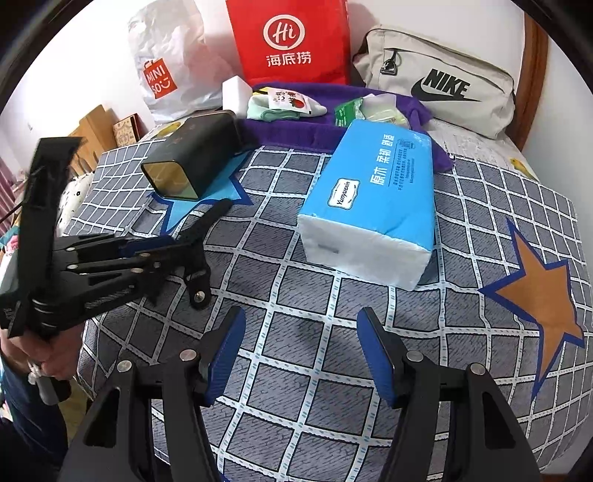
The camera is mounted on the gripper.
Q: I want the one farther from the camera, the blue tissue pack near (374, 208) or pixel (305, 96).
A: Pixel (305, 96), it's more distant.
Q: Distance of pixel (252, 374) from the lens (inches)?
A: Roughly 5.5 inches from the viewpoint.
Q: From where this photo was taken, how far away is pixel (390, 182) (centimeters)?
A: About 14.3 centimeters from the camera.
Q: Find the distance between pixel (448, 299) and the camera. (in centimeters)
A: I'd say 14.5 centimeters.
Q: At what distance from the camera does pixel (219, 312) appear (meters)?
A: It's roughly 0.165 meters from the lens.
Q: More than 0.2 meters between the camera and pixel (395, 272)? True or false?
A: False.
